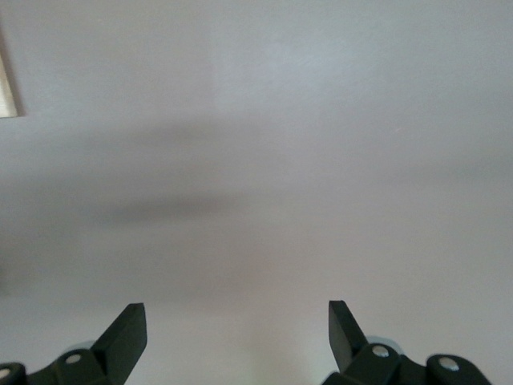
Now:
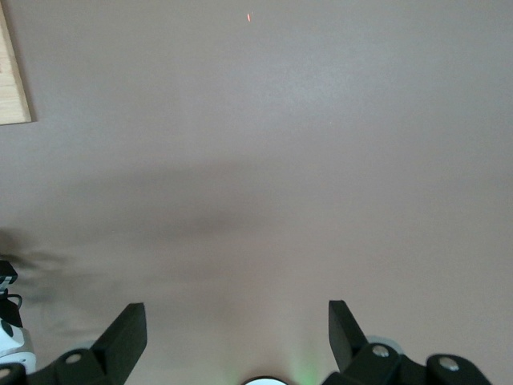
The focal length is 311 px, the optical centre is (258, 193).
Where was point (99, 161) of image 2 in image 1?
[107, 170]
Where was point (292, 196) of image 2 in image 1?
[344, 217]
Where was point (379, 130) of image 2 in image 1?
[453, 141]
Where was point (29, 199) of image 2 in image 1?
[14, 216]
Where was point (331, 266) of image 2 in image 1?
[380, 294]
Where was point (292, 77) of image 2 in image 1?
[358, 73]
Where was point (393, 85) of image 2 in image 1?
[476, 88]
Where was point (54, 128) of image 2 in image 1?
[47, 127]
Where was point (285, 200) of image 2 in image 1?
[336, 220]
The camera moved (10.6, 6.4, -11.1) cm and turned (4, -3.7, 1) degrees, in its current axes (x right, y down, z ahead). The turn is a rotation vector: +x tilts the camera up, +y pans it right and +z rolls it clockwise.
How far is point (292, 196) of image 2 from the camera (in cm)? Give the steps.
Same point in image 1: (344, 217)
Lens distortion: small
With the camera's turn undone = (344, 217) rotated by (-4, 3.7, -1) degrees = (367, 238)
Disparity in x = 367 − 292 = 75 px
Pixels from centre = 367 − 258 = 109 px
Depth = (focal length × move right − pixels from centre × move ahead) ÷ disparity = (311 × 10.6 − 109 × (-11.1)) ÷ 75 = (3296.6 − (-1209.9)) ÷ 75 = 4506.5 ÷ 75 = 60.1 cm
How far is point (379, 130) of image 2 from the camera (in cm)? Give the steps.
Same point in image 1: (453, 141)
Lens distortion: small
With the camera's turn undone = (453, 141) rotated by (-4, 3.7, -1) degrees = (479, 158)
Disparity in x = 479 − 379 = 100 px
Pixels from centre = 479 − 258 = 221 px
Depth = (focal length × move right − pixels from centre × move ahead) ÷ disparity = (311 × 10.6 − 221 × (-11.1)) ÷ 100 = (3296.6 − (-2453.1)) ÷ 100 = 5749.7 ÷ 100 = 57.5 cm
